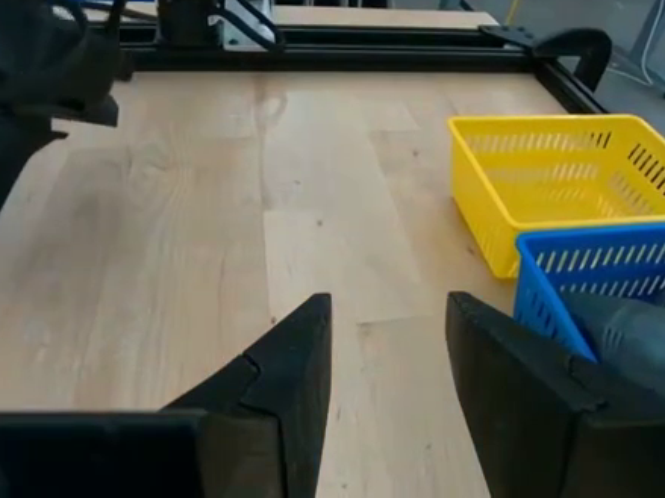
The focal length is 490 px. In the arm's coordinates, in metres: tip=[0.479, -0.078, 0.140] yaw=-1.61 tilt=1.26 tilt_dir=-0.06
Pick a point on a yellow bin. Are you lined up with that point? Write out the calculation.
Yellow bin: at (552, 171)
Going straight down, the gripper lands: below the image
Offset right in the image ≈ 0.158 m
Offset up in the image ≈ 0.243 m
Image right, in the arm's axes = (cos(yaw), sin(yaw)) = (cos(-1.61), sin(-1.61)) = (-0.039, -0.999)
Image up, in the arm's axes = (-sin(yaw), cos(yaw)) = (0.999, -0.039)
Move = offset right × image right + offset up × image up = 0.158 × (-0.039, -0.999) + 0.243 × (0.999, -0.039) = (0.237, -0.167) m
New position = tip + move = (0.479, -0.078) + (0.237, -0.167) = (0.716, -0.245) m
Length of the move = √(0.237² + (-0.167)²) = 0.290 m
Lined up (within 0.02 m)? 0.290 ≥ 0.02, so no
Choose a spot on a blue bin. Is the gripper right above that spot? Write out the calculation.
Blue bin: at (618, 262)
Going straight down, the gripper lands: below the image
Offset right in the image ≈ 0.152 m
Offset up in the image ≈ 0.128 m
Image right, in the arm's axes = (cos(yaw), sin(yaw)) = (cos(-1.61), sin(-1.61)) = (-0.039, -0.999)
Image up, in the arm's axes = (-sin(yaw), cos(yaw)) = (0.999, -0.039)
Move = offset right × image right + offset up × image up = 0.152 × (-0.039, -0.999) + 0.128 × (0.999, -0.039) = (0.122, -0.157) m
New position = tip + move = (0.479, -0.078) + (0.122, -0.157) = (0.601, -0.235) m
Length of the move = √(0.122² + (-0.157)²) = 0.199 m
Lined up (within 0.02 m)? 0.199 ≥ 0.02, so no
